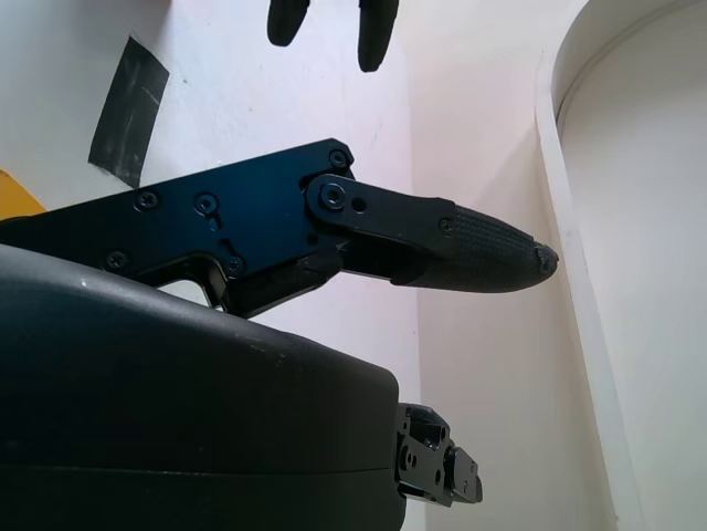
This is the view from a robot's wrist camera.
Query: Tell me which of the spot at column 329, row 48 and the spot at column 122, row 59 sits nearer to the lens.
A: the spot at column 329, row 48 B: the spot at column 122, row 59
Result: B
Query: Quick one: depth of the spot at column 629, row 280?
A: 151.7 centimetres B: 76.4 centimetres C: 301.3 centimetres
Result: B
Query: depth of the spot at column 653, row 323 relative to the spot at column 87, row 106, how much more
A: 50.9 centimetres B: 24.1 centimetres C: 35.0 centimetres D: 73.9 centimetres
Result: A
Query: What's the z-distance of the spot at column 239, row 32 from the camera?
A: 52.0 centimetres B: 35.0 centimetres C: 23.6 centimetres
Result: B
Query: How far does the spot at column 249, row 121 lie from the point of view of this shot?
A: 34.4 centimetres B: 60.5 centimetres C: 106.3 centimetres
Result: A
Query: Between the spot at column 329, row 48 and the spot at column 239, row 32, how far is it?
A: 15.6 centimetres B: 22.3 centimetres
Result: B
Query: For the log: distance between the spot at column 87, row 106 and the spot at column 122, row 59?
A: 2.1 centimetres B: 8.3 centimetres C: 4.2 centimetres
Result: C
